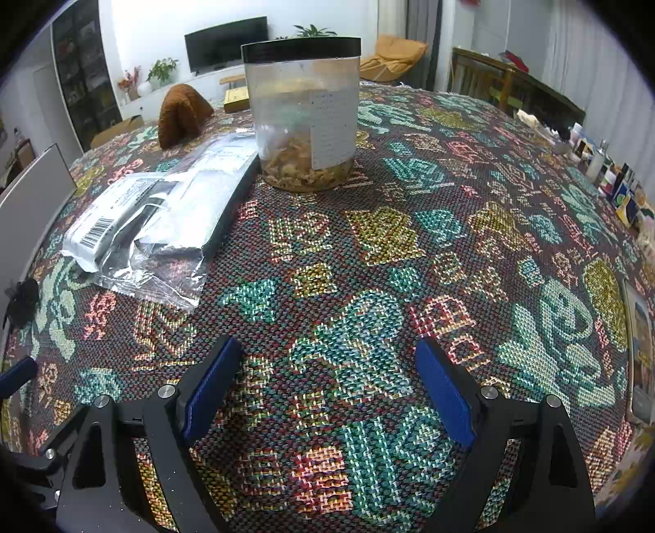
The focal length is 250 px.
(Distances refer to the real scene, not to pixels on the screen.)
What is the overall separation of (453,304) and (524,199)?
0.572 feet

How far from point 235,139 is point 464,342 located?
268 millimetres

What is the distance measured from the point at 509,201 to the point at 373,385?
0.688ft

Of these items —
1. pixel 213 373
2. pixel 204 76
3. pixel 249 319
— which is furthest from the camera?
pixel 204 76

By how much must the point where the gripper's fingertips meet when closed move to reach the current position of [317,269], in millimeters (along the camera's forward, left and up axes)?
(10, 5, 38)

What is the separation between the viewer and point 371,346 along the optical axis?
0.113 metres

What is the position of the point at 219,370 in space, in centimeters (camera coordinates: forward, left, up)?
(8.7, 4.1, -3.7)

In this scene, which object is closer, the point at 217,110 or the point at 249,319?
the point at 249,319

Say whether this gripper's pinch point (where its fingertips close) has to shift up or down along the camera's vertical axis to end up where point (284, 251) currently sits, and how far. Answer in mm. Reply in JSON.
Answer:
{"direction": "up", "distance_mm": 49}

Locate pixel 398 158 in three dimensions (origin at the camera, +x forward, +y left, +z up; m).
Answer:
(0.217, -0.070, 0.109)

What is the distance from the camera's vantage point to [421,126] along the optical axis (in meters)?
0.276

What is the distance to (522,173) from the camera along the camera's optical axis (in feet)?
0.735

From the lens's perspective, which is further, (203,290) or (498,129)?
(498,129)

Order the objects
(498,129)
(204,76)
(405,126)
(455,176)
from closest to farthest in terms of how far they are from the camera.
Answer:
(455,176) → (405,126) → (498,129) → (204,76)

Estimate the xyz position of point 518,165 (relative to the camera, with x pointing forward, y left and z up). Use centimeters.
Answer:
(23.7, -25.4, 14.1)

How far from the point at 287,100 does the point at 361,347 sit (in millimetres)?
146

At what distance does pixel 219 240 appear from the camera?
15.4 cm

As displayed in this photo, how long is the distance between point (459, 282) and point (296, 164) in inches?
5.22

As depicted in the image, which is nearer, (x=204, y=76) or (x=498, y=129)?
(x=498, y=129)

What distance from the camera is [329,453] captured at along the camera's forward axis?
8.4 centimetres

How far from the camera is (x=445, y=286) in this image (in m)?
0.131

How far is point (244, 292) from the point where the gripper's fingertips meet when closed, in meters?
0.051

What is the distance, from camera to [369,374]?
10.5 cm

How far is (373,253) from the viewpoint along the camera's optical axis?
0.478ft

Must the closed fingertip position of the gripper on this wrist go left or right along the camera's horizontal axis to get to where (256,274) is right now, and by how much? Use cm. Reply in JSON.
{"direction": "left", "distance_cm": 3.9}

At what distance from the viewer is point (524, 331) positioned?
0.110 m

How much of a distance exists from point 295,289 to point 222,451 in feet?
0.293
